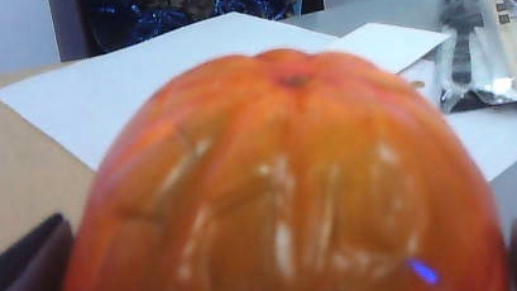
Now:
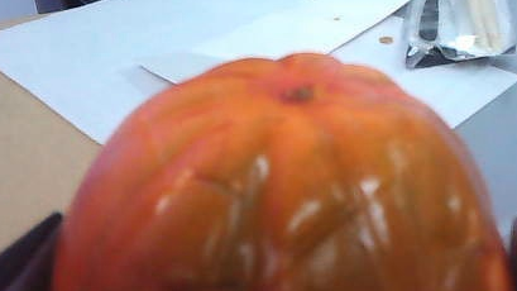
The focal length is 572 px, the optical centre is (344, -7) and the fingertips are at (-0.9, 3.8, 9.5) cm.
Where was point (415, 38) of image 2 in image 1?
[448, 81]
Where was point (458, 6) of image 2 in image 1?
[490, 48]
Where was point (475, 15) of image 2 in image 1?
[510, 57]
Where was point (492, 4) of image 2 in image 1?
out of view
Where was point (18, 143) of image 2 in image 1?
[41, 193]
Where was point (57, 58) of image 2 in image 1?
[81, 106]
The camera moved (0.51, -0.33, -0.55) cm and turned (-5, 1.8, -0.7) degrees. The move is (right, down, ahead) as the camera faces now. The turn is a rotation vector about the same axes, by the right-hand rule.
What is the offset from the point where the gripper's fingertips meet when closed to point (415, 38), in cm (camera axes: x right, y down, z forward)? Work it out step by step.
Match in image 1: (448, 81)
Lens distortion: small
With the camera's turn undone = (448, 81) rotated by (5, -1.8, 0.7) degrees = (428, 31)
Parallax in x = 428 - 415 = 13 px
Pixels from centre = 428 - 344 = 84 px
Depth = (focal length * move right - pixels from centre * move ahead) / parallax = (572 * 0.51 - 84 * (-0.55)) / 13 = (291.72 - (-46.2)) / 13 = 337.92 / 13 = 26.0 cm
Right of the camera = (x - centre x) * depth / focal length = (415 - 344) * 26.0 / 572 = 3.2 cm
Down from the camera = (y - centre y) * depth / focal length = (38 - (-7)) * 26.0 / 572 = 2.0 cm
From the fingertips = (right, down, depth) - fingertips = (3.2, 2.0, 26.0) - (-0.9, 3.8, 9.5) = (4.1, -1.8, 16.5) cm
Would the fingertips close on that exact spot? no
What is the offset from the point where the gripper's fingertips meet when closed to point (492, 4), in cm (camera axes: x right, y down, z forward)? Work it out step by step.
Match in image 1: out of view, so can't triangulate
Depth: about 28.7 cm
Right of the camera = (x - centre x) * depth / focal length = (492 - 344) * 28.7 / 572 = 7.4 cm
Down from the camera = (y - centre y) * depth / focal length = (4 - (-7)) * 28.7 / 572 = 0.6 cm
From the fingertips = (right, down, depth) - fingertips = (7.4, 0.6, 28.7) - (-0.9, 3.8, 9.5) = (8.3, -3.2, 19.2) cm
Would the fingertips close on that exact spot? no
